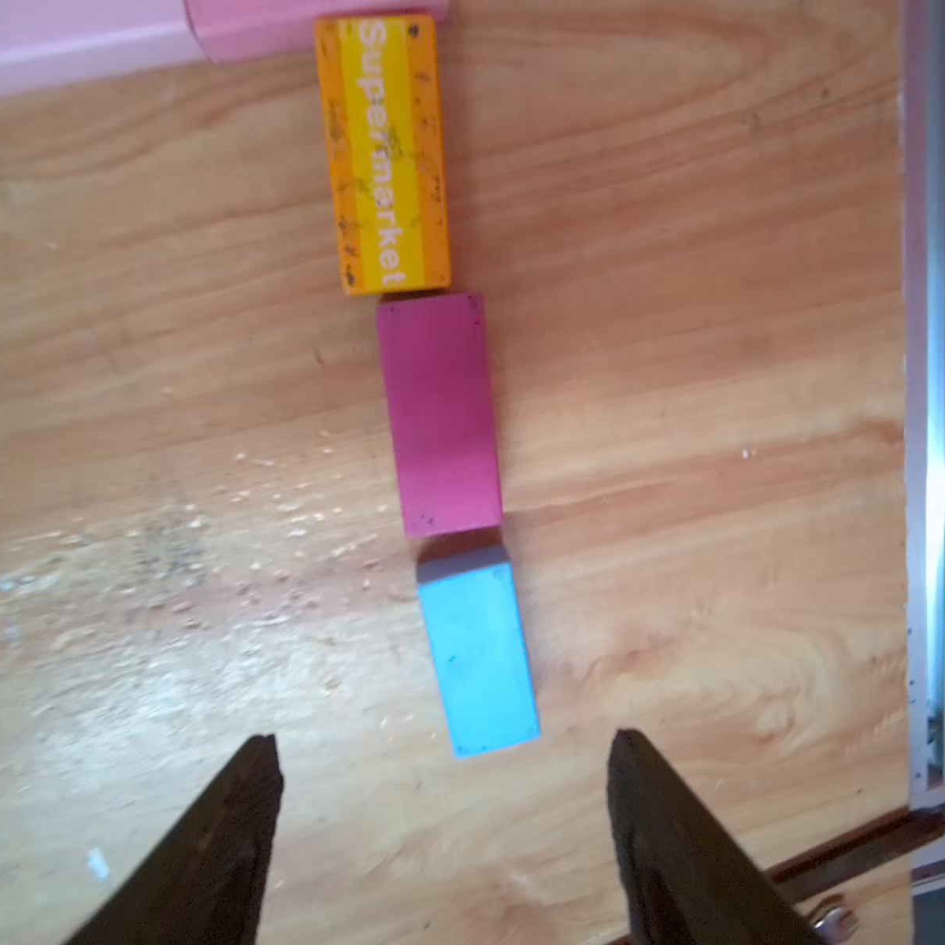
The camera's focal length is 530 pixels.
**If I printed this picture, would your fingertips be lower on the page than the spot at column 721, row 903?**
no

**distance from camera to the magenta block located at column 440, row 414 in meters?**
0.145 meters

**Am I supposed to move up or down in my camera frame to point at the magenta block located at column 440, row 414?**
up

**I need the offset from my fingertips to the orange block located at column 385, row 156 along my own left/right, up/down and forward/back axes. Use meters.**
left by 0.017 meters, up by 0.093 meters, forward by 0.087 meters

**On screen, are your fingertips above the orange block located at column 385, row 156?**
no

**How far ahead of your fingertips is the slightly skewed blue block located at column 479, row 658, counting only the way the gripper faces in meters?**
0.057 meters

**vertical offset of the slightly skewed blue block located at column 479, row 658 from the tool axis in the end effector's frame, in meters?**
down by 0.034 meters

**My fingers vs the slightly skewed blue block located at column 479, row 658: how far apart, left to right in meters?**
right by 0.008 meters

